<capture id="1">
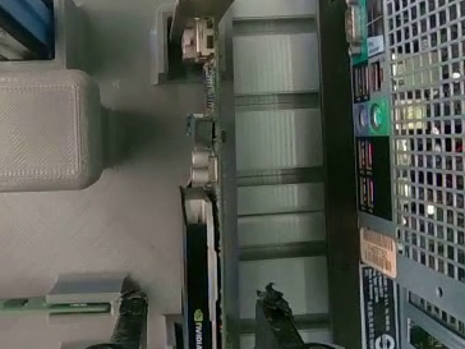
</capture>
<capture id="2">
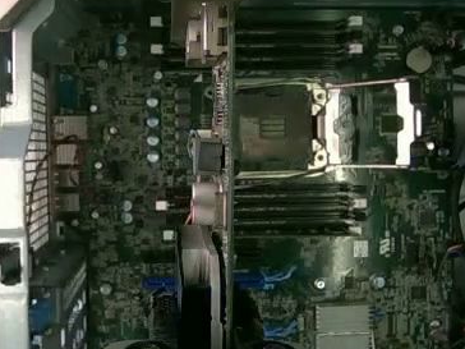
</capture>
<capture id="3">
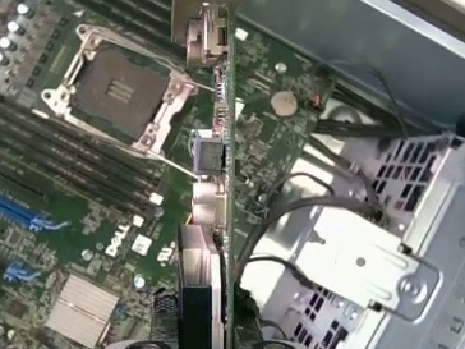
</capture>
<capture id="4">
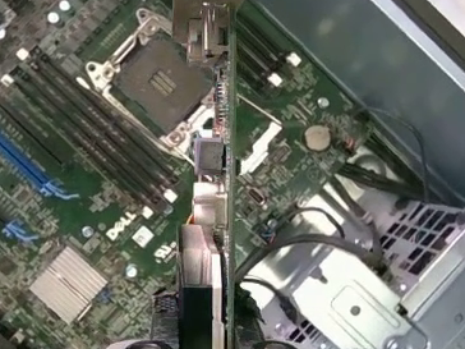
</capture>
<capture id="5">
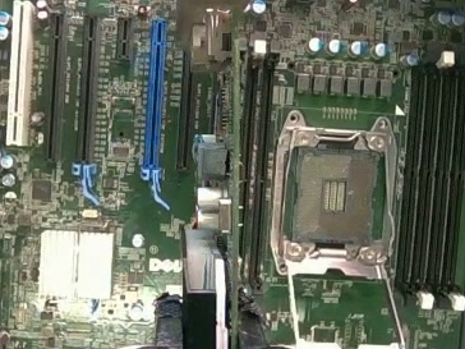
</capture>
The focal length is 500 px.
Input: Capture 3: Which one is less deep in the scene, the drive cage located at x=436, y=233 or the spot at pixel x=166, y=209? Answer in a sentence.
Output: In the comparison between the drive cage located at x=436, y=233 and the spot at pixel x=166, y=209, the closer to the camera is the drive cage located at x=436, y=233.
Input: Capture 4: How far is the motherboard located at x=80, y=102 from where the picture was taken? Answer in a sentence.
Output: The estimated depth of the motherboard located at x=80, y=102 from the camera is 36.8 cm.
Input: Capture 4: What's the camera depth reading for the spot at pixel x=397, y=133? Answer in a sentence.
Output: The spot at pixel x=397, y=133 lies at roughly 38.7 cm from the camera.
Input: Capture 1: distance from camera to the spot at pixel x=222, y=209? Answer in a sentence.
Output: The distance between the camera and the spot at pixel x=222, y=209 comes out to 18.8 cm.
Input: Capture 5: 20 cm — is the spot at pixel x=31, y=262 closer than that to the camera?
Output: no
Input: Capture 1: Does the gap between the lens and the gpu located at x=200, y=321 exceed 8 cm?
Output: yes
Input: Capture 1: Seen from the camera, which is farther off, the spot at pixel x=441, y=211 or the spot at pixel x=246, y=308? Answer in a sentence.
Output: Of the spot at pixel x=441, y=211 and the spot at pixel x=246, y=308, the one sitting further away is the spot at pixel x=246, y=308.
